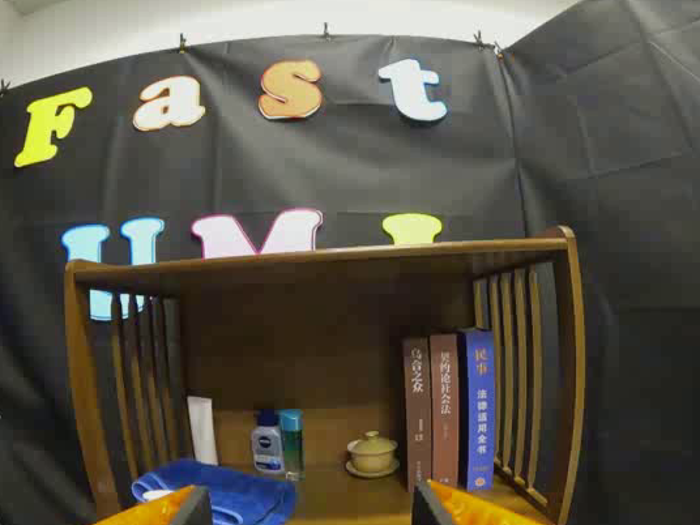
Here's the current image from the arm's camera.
Which is nearer in depth, the brown wooden cabinet at (331, 476) or the desk at (370, 524)?
Answer: desk
Work out how far the desk at (370, 524) is from pixel (609, 354). Measure in cm. Leave out the unit.
Answer: 76.4
What's the depth to pixel (478, 187), in cm? Leave out the unit.
Answer: 117.5
From where this photo was taken, how far away is pixel (56, 417), in cm? Leave out the unit.
Answer: 93.9
between pixel (609, 354) and pixel (461, 118) which is further from camera
Answer: pixel (461, 118)
What is the distance between the camera and pixel (140, 203), in cm? Leave out the unit.
Answer: 108.0
How much distance separates the camera from pixel (94, 178), in cm? Leave out the unit.
Answer: 107.9
